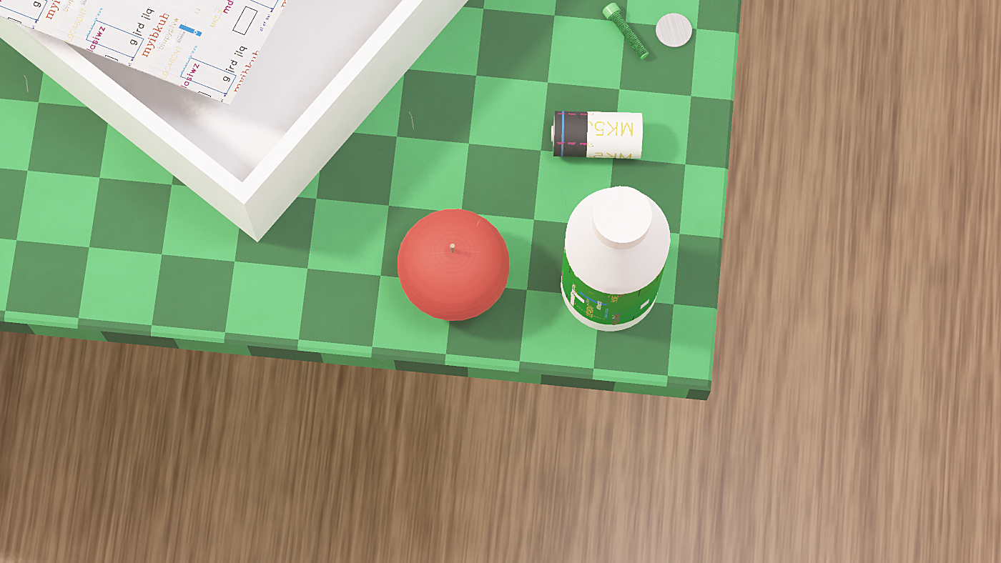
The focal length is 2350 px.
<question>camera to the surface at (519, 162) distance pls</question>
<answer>around 1.35 m</answer>
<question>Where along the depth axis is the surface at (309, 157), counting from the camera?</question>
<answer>around 1.31 m</answer>
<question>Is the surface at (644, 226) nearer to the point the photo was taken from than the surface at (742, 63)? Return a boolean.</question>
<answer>true</answer>
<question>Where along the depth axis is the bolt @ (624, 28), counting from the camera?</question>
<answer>around 1.36 m</answer>
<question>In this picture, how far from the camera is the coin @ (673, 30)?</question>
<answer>around 1.37 m</answer>
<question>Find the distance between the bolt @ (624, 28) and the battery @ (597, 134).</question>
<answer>around 0.07 m</answer>
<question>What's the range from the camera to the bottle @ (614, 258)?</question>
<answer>around 1.22 m</answer>
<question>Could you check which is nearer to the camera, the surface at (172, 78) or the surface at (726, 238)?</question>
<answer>the surface at (172, 78)</answer>
